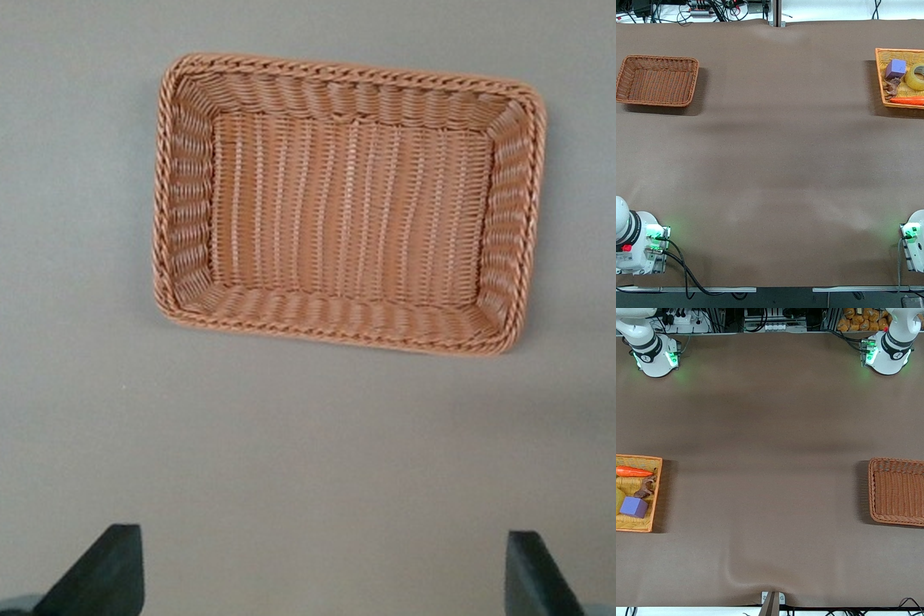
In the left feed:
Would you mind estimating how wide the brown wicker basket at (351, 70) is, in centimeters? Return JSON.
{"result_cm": 24.6}

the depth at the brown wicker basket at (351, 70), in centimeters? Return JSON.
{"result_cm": 54.1}

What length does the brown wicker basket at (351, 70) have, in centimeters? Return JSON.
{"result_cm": 34.6}

